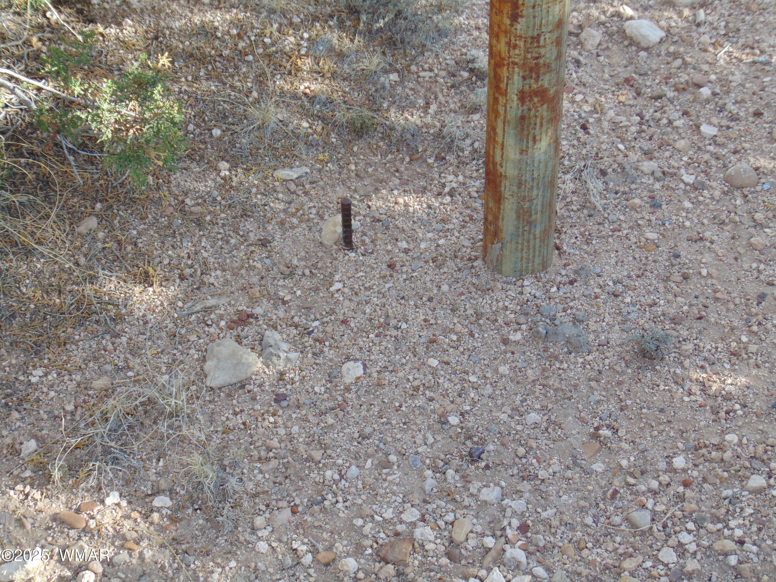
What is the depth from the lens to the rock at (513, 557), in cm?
200.5
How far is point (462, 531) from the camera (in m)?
2.115
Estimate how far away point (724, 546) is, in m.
2.089
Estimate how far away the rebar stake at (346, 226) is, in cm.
250.6
